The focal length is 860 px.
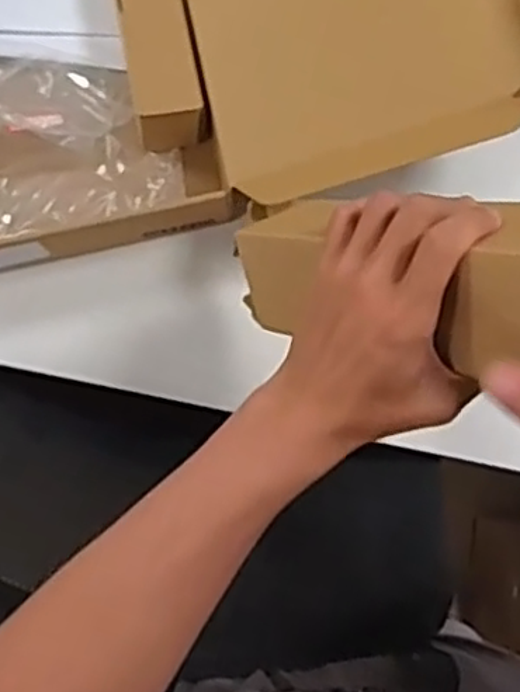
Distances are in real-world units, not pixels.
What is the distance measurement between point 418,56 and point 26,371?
44.4 cm

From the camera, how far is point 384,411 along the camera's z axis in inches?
17.29

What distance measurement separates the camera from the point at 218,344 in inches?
30.55

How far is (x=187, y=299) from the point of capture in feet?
2.536

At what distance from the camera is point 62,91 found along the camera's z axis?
2.607 ft

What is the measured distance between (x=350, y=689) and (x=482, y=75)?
0.438m

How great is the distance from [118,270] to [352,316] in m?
0.384

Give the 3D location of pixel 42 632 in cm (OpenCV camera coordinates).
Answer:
(-9.6, 12.5, 42.8)

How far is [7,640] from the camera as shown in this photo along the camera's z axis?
432 mm

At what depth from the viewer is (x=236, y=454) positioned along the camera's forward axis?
44.8 cm

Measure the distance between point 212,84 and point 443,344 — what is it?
392 millimetres

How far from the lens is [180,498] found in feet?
1.454

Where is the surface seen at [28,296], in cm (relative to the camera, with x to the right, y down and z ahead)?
(-20.0, -4.6, 76.9)

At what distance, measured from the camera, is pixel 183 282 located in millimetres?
770

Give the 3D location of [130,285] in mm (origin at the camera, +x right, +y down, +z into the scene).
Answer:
(-114, -56, 772)

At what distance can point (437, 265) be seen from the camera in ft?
1.323

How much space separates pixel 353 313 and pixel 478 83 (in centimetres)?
31.6
